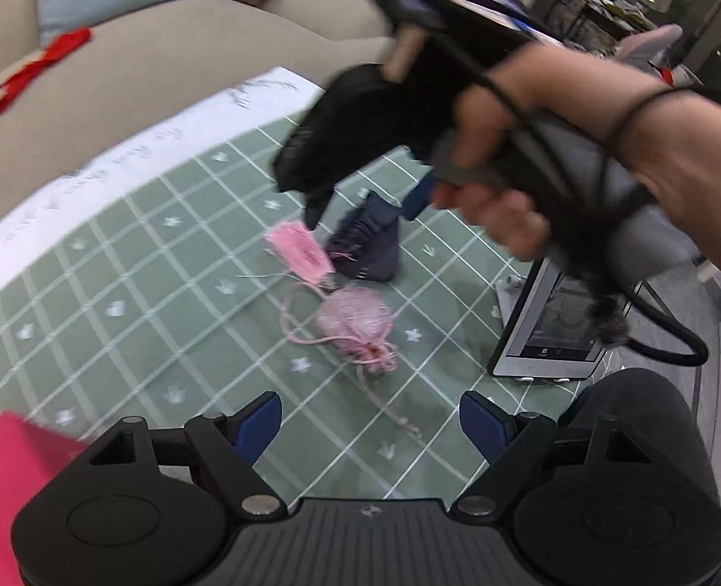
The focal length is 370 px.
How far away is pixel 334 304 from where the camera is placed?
28.9cm

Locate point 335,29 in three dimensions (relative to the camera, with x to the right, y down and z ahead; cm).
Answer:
(-5.8, -57.6, 65.3)

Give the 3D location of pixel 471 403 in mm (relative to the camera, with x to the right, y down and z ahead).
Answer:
(38, 38, 118)

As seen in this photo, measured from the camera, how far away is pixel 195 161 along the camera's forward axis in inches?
14.54

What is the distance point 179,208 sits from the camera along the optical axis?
33.3 centimetres

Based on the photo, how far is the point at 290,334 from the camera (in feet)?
0.973

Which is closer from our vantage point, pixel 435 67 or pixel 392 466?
pixel 435 67

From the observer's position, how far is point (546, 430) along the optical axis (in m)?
0.081

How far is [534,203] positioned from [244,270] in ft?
0.824

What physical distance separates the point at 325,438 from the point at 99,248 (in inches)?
10.82

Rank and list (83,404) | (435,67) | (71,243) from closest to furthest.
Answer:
(435,67) < (83,404) < (71,243)

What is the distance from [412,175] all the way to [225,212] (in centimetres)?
22.5

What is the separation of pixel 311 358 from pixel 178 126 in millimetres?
345

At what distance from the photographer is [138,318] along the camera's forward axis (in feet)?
0.882

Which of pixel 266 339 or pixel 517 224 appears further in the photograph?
pixel 266 339

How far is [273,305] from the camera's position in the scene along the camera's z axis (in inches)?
12.05

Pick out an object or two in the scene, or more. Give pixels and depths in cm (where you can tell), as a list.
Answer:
- red box (3, 499)
- pink tassel (299, 251): 33.5 cm
- pale pink drawstring pouch (358, 326): 28.3 cm
- green checked tablecloth (147, 277): 28.9 cm
- tablet (551, 326): 27.8 cm
- beige sofa (171, 54): 47.8 cm

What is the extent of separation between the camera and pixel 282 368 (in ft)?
0.923
